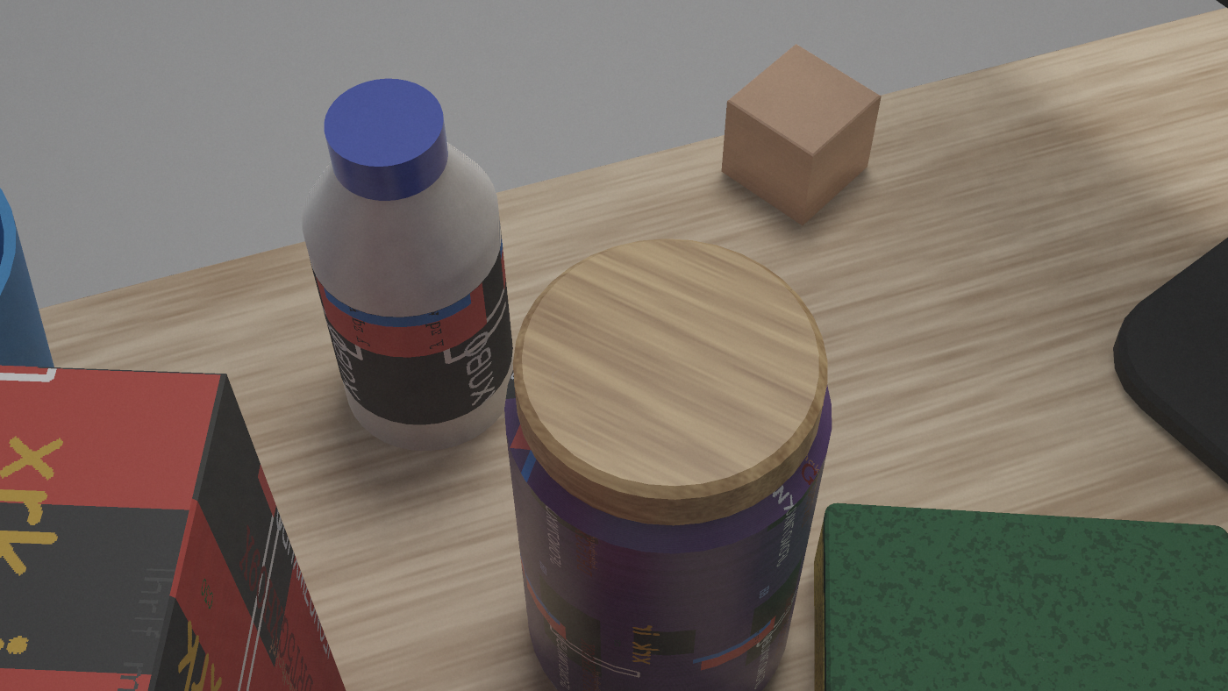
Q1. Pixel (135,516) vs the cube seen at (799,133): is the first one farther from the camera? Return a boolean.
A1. False

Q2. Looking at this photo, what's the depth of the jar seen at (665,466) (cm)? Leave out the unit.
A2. 31.4

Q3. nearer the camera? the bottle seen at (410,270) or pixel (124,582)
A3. pixel (124,582)

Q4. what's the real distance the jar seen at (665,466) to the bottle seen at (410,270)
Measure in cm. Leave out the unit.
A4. 11.6

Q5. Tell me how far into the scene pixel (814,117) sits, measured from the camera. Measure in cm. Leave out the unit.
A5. 49.8

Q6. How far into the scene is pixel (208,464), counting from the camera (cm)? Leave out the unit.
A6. 27.6

